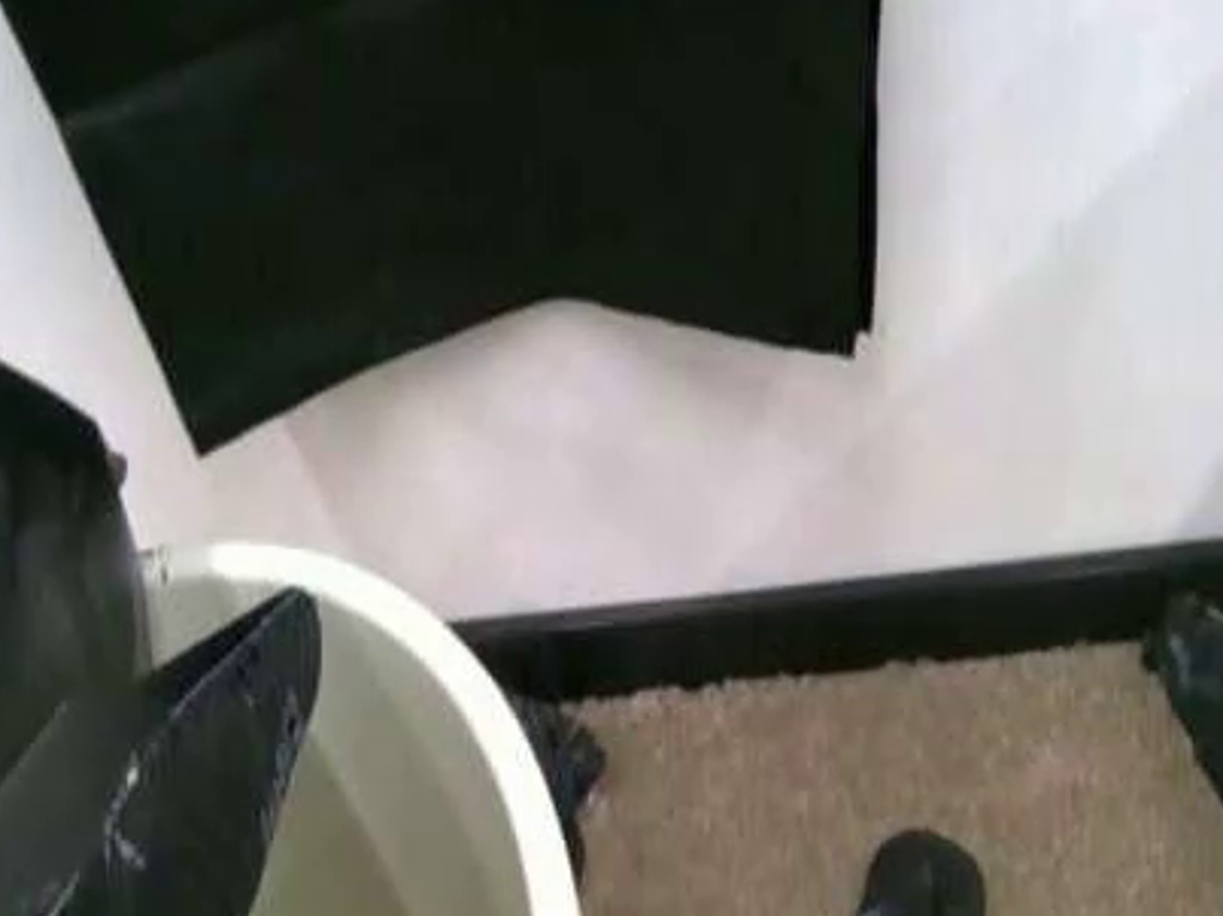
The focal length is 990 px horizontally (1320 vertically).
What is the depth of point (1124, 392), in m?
0.48
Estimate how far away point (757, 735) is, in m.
0.57
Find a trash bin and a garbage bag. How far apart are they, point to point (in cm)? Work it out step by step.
Trash bin: pixel (426, 762), depth ≈ 28.6 cm
Garbage bag: pixel (377, 110), depth ≈ 37.8 cm
Difference in the image plane ≈ 18.1 cm
Depth difference = 37.8 - 28.6 = 9.2 cm
Distance = √(difference in the image plane² + depth difference²) = √(18.1² + 9.2²) = 20.3 cm
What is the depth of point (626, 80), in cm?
36.6
